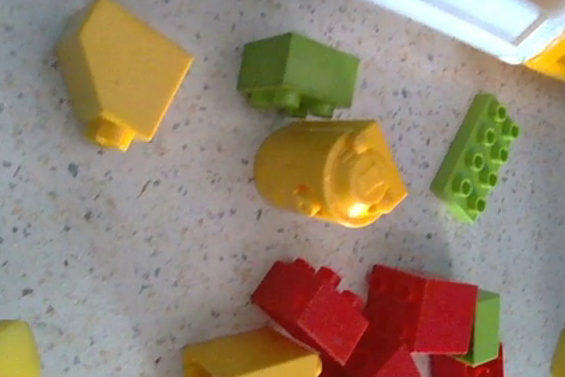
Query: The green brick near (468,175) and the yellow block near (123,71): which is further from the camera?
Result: It's the green brick.
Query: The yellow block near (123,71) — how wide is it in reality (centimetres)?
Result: Looks like 3.7 cm.
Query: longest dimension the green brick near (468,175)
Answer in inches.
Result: Around 2.5 in, longest side.
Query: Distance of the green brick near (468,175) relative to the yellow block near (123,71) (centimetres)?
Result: Close to 18.9 cm.
